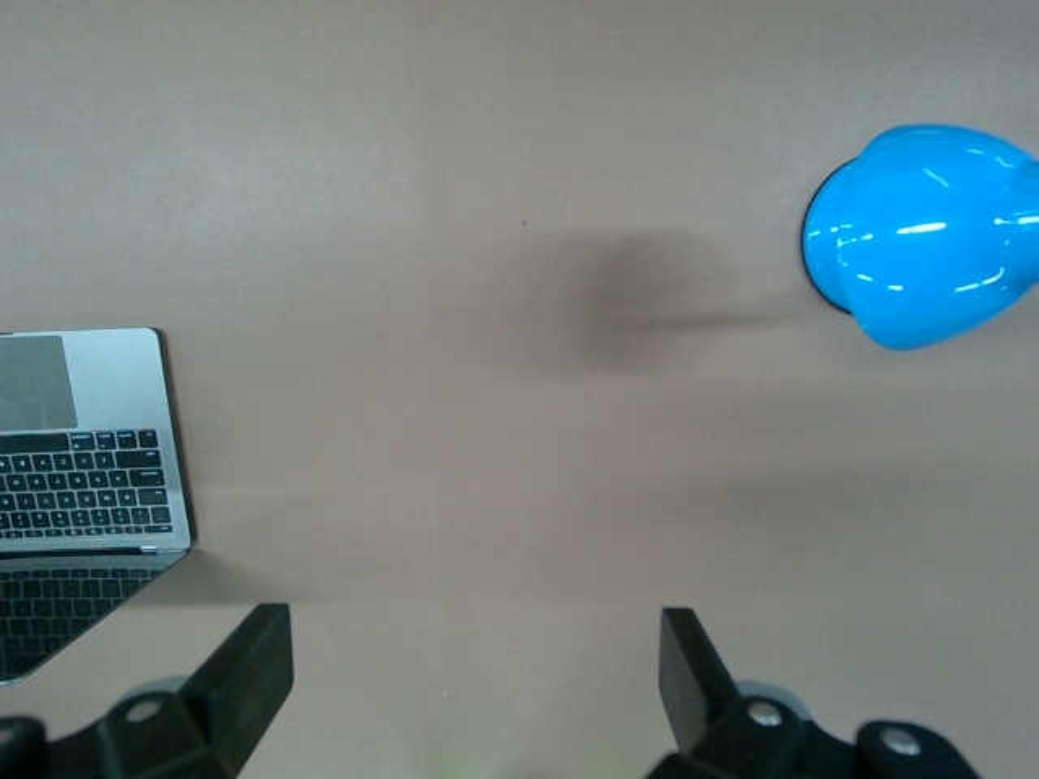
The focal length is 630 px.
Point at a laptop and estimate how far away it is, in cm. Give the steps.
Pixel: (94, 512)
Edge pixels: (96, 330), (96, 620)
Size in pixels = 620 − 330 = 290 px
True size ≈ 24.6 cm
Depth = focal length × true size ÷ size in pixels = 630 × 24.6 ÷ 290 = 53.4 cm
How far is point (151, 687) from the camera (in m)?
0.63
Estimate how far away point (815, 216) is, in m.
0.53
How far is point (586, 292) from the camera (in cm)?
54.8
